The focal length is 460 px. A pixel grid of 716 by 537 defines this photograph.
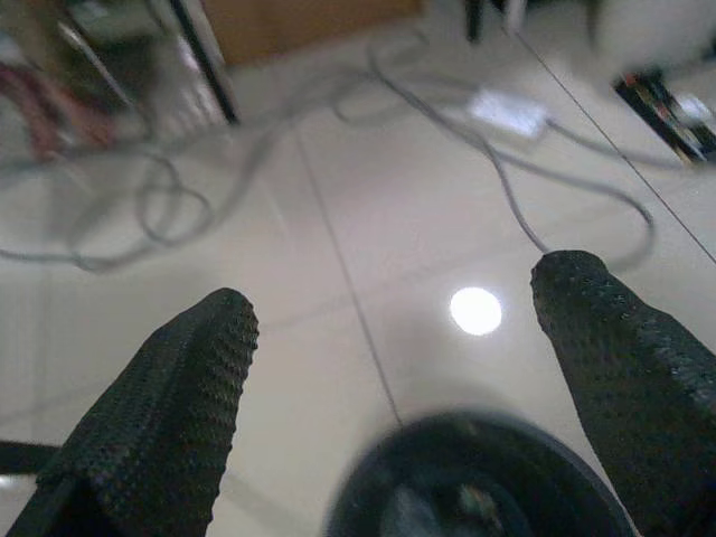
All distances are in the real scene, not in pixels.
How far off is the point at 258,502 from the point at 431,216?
1.678 ft

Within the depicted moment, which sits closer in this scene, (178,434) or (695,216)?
(178,434)

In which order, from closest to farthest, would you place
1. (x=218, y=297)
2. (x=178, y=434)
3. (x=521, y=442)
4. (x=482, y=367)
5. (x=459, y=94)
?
1. (x=178, y=434)
2. (x=218, y=297)
3. (x=521, y=442)
4. (x=482, y=367)
5. (x=459, y=94)

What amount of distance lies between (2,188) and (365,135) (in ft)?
2.46

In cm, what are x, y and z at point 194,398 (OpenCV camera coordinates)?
(-2.5, 1.9, 6.7)

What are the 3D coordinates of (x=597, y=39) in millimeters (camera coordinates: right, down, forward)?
(472, -454, 900)

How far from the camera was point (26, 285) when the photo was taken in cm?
81.7

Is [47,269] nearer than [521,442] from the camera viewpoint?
No

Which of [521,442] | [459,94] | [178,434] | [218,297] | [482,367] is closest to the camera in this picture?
[178,434]

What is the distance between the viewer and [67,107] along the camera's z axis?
2.965 ft

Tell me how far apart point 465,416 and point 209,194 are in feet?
2.15

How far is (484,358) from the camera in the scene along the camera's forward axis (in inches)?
26.16

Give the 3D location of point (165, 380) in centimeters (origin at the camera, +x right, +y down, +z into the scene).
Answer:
(-2.8, 1.6, 6.4)

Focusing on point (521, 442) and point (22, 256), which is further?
point (22, 256)

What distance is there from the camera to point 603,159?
0.80 meters

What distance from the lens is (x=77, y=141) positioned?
956 mm

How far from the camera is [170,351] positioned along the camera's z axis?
7.0cm

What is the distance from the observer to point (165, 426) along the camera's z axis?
6.0 cm

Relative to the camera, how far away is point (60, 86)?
85.8 cm

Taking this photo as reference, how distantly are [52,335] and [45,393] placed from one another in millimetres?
99

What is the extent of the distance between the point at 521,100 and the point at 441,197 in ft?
0.81

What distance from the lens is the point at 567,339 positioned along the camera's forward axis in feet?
0.27

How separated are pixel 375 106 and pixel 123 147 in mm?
530
